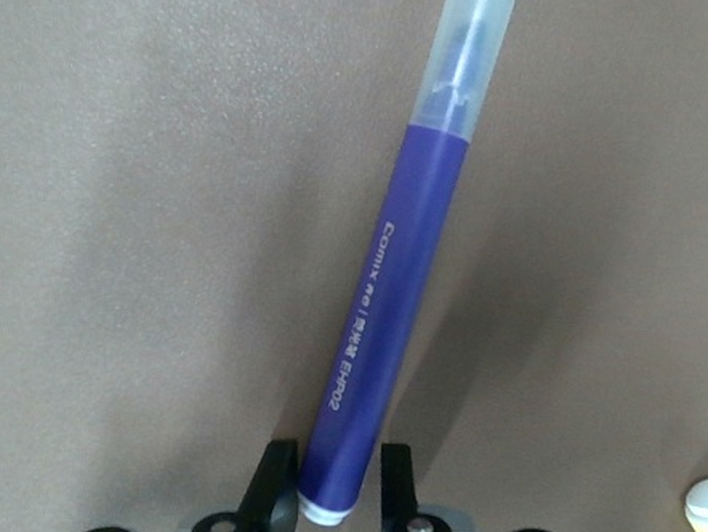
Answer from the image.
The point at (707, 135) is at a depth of 0.155 metres.
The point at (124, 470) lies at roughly 0.153 metres from the camera.
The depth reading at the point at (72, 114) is 0.139 metres.
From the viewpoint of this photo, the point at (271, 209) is 0.147 metres away.
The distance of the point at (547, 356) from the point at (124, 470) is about 0.109 metres.
